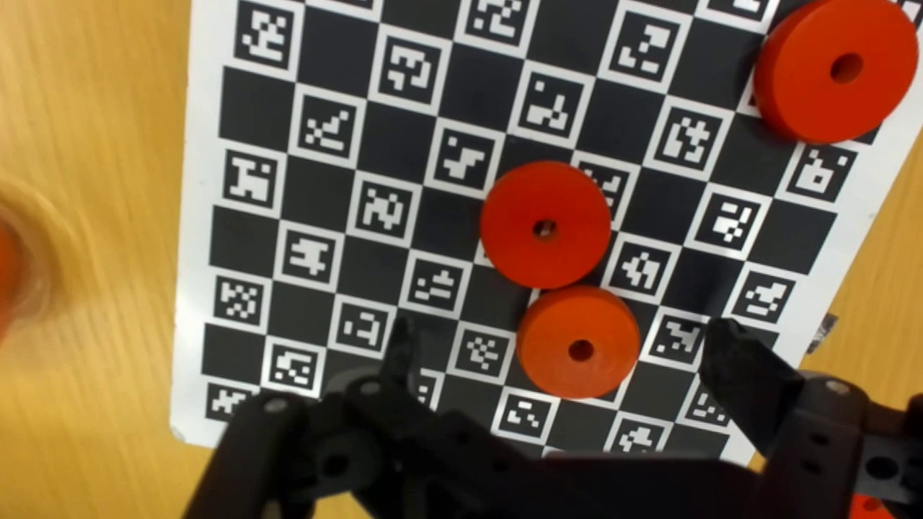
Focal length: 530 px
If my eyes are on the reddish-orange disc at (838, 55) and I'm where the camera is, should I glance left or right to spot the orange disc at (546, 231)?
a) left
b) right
a)
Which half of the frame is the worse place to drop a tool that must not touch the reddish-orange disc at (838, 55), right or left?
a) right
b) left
a)
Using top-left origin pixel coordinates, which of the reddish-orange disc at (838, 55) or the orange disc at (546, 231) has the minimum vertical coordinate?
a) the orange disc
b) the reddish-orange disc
b)
